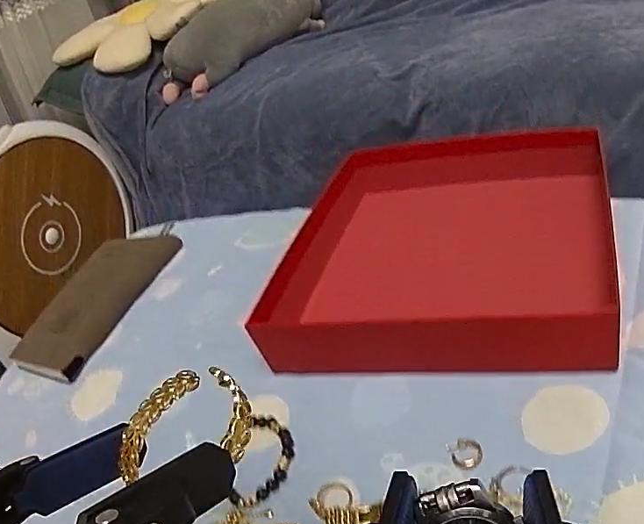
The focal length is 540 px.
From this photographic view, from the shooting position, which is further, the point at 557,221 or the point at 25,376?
the point at 25,376

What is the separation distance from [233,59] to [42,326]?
826 mm

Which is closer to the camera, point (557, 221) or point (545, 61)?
point (557, 221)

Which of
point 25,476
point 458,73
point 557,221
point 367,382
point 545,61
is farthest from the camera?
point 458,73

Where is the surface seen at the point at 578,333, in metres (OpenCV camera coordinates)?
(0.140, 0.038, 0.271)

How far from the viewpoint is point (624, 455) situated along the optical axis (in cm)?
23.6

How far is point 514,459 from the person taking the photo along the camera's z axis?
262 mm

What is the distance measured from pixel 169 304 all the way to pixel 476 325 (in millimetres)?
338

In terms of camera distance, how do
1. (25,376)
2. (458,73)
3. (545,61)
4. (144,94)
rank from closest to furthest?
(25,376) → (545,61) → (458,73) → (144,94)

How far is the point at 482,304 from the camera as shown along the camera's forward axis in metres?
0.368

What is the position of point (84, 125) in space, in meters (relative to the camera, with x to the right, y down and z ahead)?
(-0.634, -0.363, 1.293)

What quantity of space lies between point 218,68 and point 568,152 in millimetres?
949

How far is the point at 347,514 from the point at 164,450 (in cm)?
16.6

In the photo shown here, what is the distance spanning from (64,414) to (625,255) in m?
0.502

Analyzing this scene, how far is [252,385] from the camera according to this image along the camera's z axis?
39.0 centimetres

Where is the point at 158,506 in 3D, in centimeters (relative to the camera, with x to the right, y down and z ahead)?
(-4.7, 6.2, 13.0)

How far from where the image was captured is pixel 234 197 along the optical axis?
3.876 feet

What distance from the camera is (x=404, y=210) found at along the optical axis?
501mm

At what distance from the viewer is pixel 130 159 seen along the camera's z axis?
1288 mm

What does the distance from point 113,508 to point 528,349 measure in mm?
243

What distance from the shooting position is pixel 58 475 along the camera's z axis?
0.173m

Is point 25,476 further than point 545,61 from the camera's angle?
No

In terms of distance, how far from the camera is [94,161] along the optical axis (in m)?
1.224
